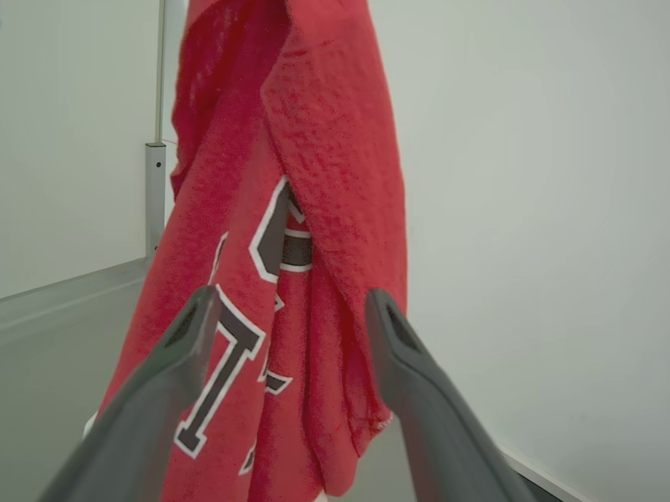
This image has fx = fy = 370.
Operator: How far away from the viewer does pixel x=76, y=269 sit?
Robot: 29.5 inches
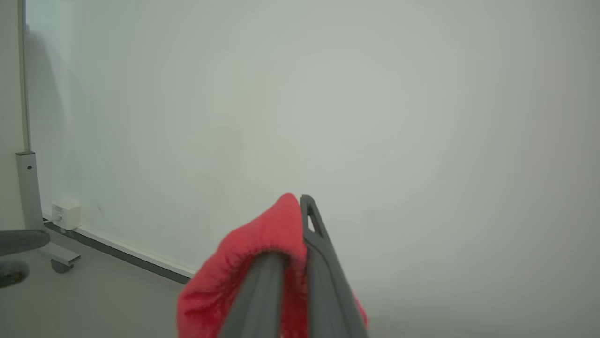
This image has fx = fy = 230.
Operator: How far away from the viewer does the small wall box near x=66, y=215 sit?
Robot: 31.5 inches
